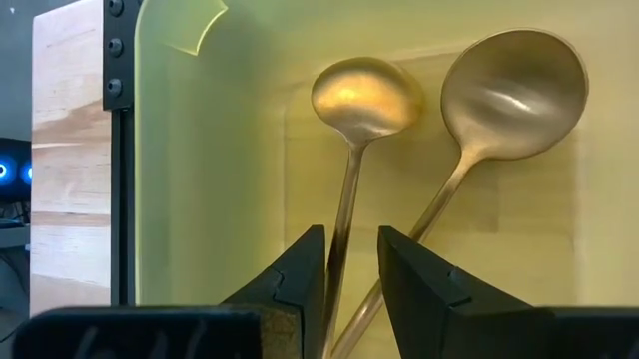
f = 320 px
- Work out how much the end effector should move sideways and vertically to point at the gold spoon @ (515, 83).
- Move 1.8 in right and 2.0 in up.
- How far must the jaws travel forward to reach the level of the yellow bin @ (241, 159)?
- 1.2 in along the approach axis.
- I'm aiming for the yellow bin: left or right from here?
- Looks like left.
